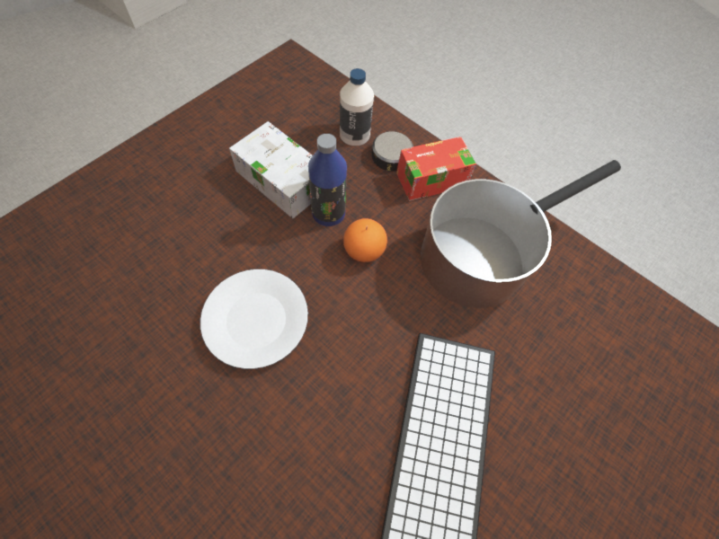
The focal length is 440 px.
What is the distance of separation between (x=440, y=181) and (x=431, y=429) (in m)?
0.460

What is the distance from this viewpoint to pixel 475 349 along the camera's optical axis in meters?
0.739

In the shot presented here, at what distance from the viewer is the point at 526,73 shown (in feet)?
7.086

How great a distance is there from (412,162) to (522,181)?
1167 millimetres

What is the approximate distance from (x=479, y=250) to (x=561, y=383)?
27.1 centimetres

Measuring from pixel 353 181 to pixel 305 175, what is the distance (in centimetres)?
12.3

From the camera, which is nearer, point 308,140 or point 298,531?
point 298,531

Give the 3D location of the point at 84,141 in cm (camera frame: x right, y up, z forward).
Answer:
(-114.4, 53.2, 183.6)

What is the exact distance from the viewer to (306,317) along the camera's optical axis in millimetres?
744

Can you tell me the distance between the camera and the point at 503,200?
31.71 inches

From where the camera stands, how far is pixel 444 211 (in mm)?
826

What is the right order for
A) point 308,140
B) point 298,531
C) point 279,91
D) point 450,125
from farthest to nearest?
point 450,125 > point 279,91 > point 308,140 > point 298,531

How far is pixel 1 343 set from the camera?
2.364ft

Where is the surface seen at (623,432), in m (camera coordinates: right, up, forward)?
(0.418, -0.259, 0.702)

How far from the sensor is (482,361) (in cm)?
72.7

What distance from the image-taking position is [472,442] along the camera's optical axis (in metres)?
0.668

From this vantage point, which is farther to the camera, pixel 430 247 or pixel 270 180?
pixel 270 180
